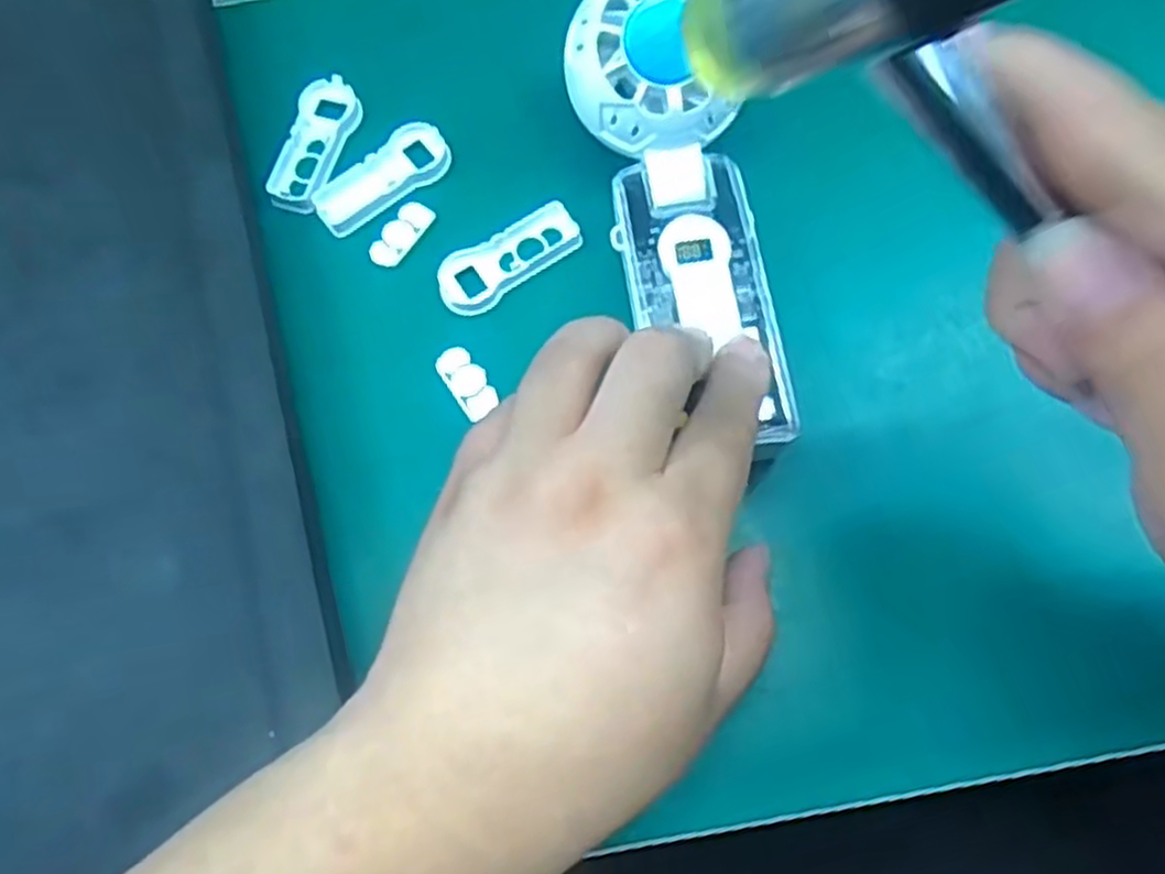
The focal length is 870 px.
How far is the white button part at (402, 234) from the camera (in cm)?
33.1
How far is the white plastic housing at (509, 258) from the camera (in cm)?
32.5
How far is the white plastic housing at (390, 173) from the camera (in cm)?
33.6
